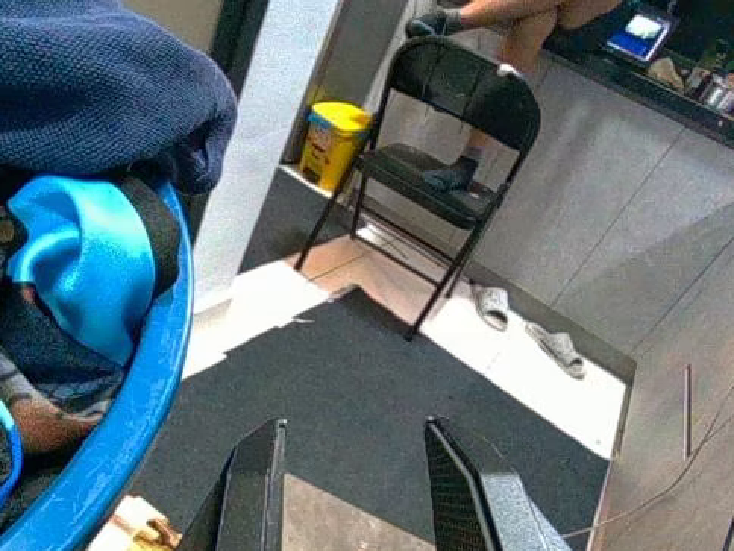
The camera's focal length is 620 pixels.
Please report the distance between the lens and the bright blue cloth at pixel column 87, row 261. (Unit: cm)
16

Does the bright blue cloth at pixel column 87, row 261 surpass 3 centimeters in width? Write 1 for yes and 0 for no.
1

